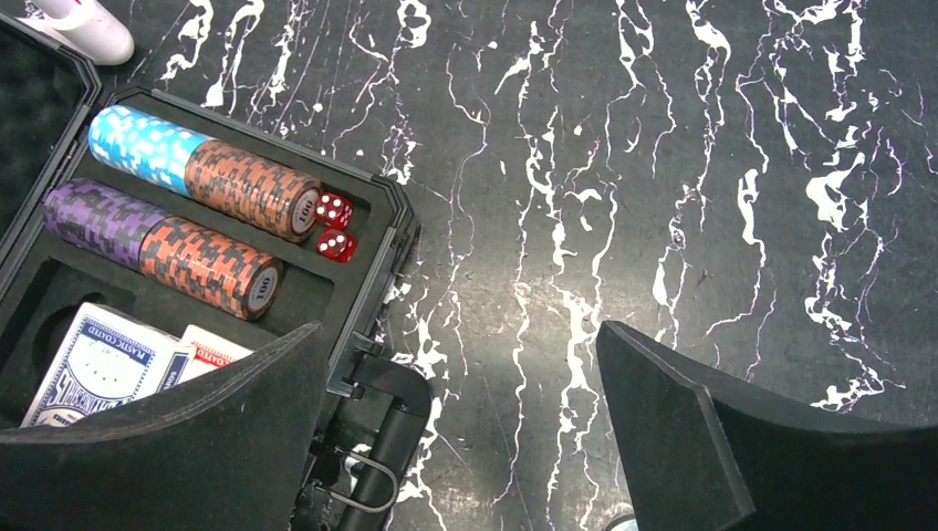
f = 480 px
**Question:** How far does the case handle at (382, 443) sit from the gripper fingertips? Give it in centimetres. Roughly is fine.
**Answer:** Looks like 17 cm.

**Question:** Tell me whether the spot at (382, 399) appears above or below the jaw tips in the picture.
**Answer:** The spot at (382, 399) appears below the jaw tips in the picture.

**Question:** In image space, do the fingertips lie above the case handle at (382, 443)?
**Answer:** Yes.

